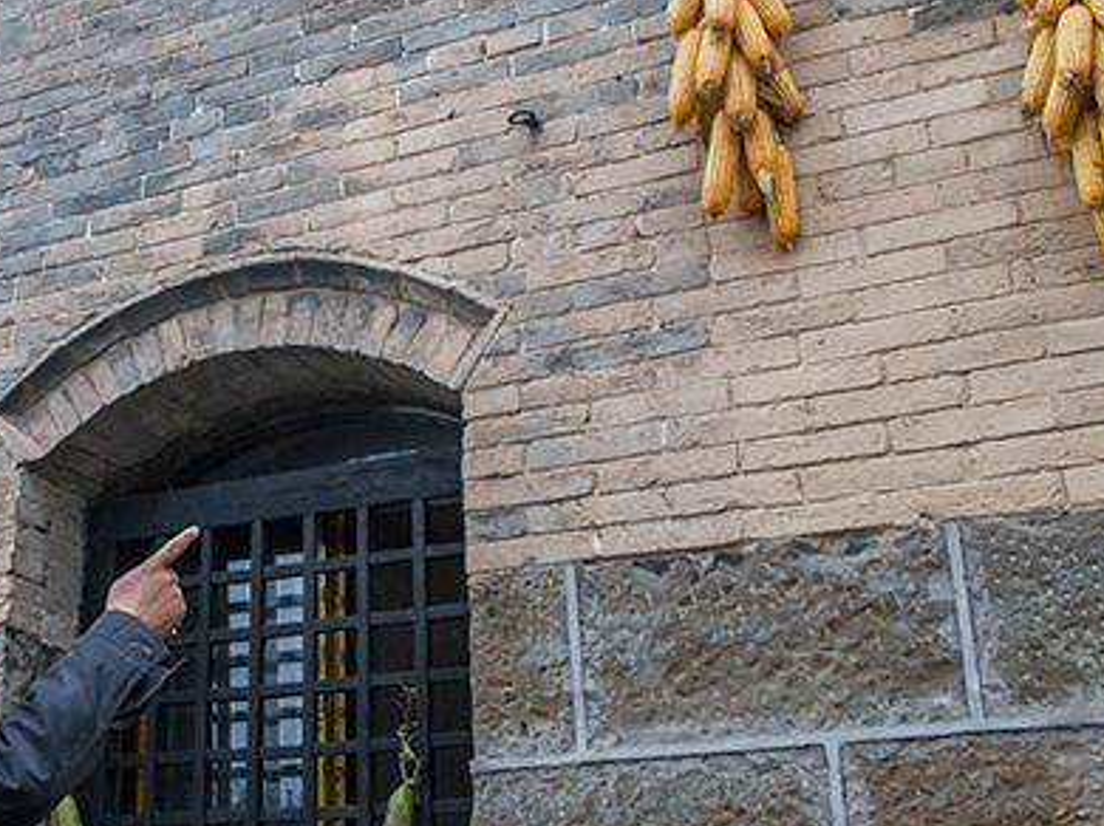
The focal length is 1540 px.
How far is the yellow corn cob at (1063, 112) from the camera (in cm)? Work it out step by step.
Opposite edges: (1076, 72), (1054, 147)
True size ≈ 20.0 cm
Size in the image = √((1076 − 1054)² + (147 − 72)²) = 78 px
Depth = focal length × true size ÷ size in the image = 1540 × 20.0 ÷ 78 = 394.9 cm
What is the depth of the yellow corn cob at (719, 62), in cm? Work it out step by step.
Opposite edges: (725, 37), (698, 102)
True size ≈ 19.8 cm
Size in the image = √((725 − 698)² + (102 − 37)²) = 70 px
Depth = focal length × true size ÷ size in the image = 1540 × 19.8 ÷ 70 = 435.6 cm
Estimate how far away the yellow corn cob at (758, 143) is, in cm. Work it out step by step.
Opposite edges: (756, 108), (762, 190)
True size ≈ 22.9 cm
Size in the image = √((762 − 756)² + (190 − 108)²) = 82 px
Depth = focal length × true size ÷ size in the image = 1540 × 22.9 ÷ 82 = 430.1 cm
